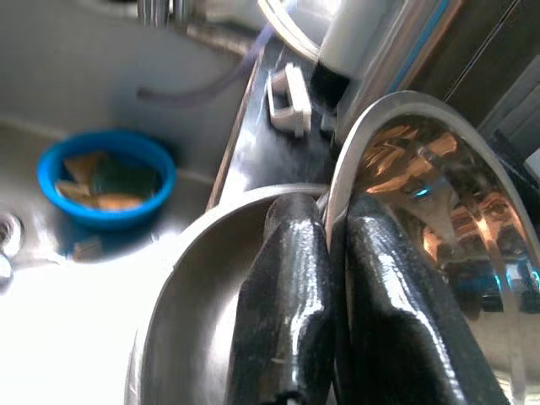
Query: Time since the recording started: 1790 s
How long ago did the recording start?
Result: The recording started 1790 s ago.
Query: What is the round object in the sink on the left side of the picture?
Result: A blue bowl
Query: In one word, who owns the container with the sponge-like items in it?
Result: Unknown
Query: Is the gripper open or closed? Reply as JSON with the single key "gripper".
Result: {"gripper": "closed"}
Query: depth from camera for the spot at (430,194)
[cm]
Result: 16.9 cm
